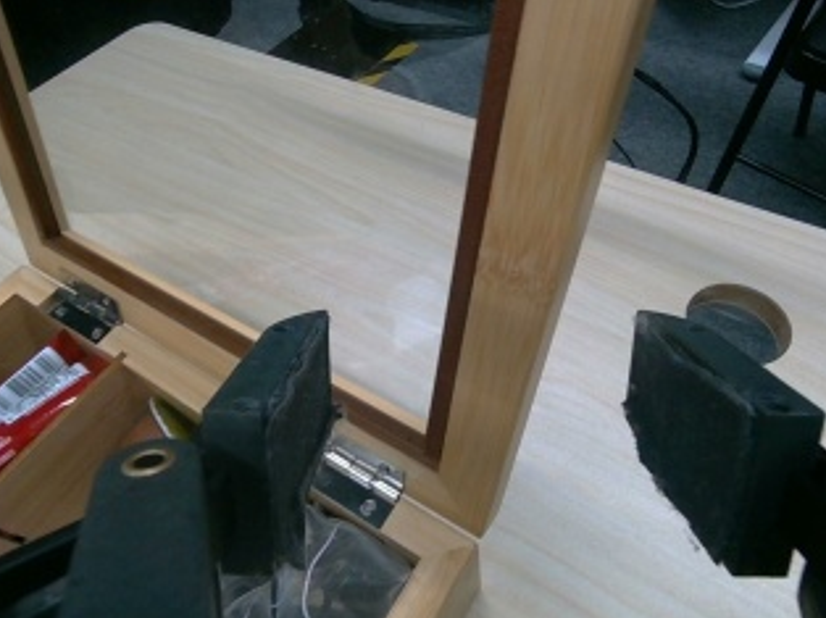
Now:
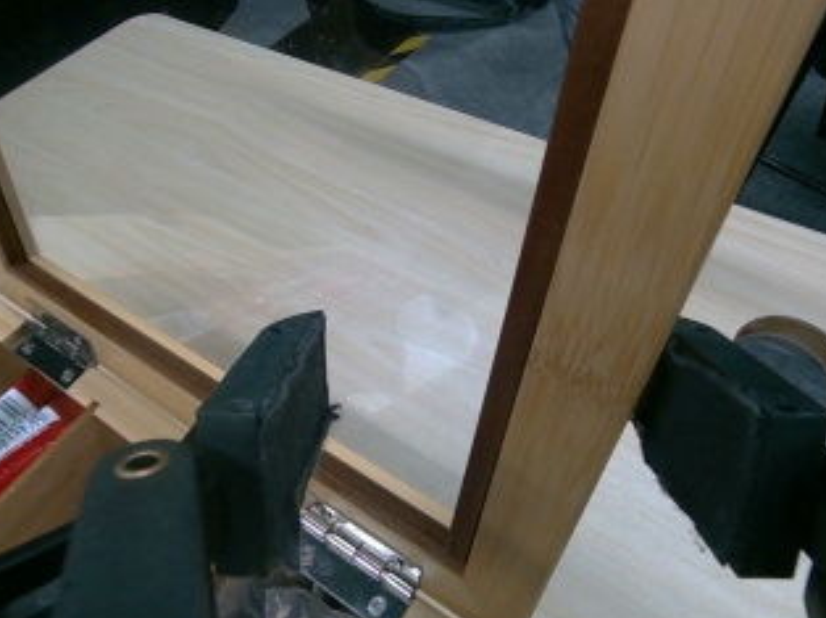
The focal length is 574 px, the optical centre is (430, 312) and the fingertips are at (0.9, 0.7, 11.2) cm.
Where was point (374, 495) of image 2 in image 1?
[366, 412]
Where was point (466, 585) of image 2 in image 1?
[441, 479]
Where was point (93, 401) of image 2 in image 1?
[121, 351]
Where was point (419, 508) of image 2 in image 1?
[402, 421]
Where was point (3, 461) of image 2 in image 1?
[42, 407]
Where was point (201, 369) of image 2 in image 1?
[220, 320]
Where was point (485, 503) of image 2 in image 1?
[450, 404]
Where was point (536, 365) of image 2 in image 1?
[482, 271]
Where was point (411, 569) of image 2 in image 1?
[397, 475]
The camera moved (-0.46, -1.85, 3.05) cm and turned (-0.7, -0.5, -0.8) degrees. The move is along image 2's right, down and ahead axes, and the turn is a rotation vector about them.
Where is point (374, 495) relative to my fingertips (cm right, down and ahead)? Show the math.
Same point in image 1: (366, 412)
Lens distortion: small
Corrected for the turn = (366, 412) rotated by (0.7, 0.5, 0.8) degrees = (370, 404)
Parallax in y = 404 − 495 = -91 px
Pixels from centre = 404 − 312 = 92 px
Depth = (focal length × move down − pixels from centre × move ahead) / parallax = (574 × (-1.85) − 92 × 3.05) / (-91) = (-1061.9 − 280.6) / (-91) = -1342.5 / (-91) = 14.8 cm
Right of the camera = (x − centre x) × depth / focal length = (374 − 430) × 14.8 / 574 = -1.4 cm
Down from the camera = (y − centre y) × depth / focal length = (495 − 312) × 14.8 / 574 = 4.7 cm
From the fingertips = (right, down, depth) − fingertips = (-1.4, 4.7, 14.8) − (0.9, 0.7, 11.2) = (-2.3, 4.0, 3.6) cm
Between the fingers? no
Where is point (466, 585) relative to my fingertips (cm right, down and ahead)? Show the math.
Same point in image 1: (441, 479)
Lens distortion: small
Corrected for the turn = (441, 479) rotated by (0.7, 0.5, 0.8) degrees = (444, 472)
Parallax in y = 472 − 585 = -113 px
Pixels from centre = 472 − 312 = 160 px
Depth = (focal length × move down − pixels from centre × move ahead) / parallax = (574 × (-1.85) − 160 × 3.05) / (-113) = (-1061.9 − 488) / (-113) = -1549.9 / (-113) = 13.7 cm
Right of the camera = (x − centre x) × depth / focal length = (466 − 430) × 13.7 / 574 = 0.9 cm
Down from the camera = (y − centre y) × depth / focal length = (585 − 312) × 13.7 / 574 = 6.5 cm
From the fingertips = (right, down, depth) − fingertips = (0.9, 6.5, 13.7) − (0.9, 0.7, 11.2) = (0.0, 5.8, 2.5) cm
Between the fingers? no
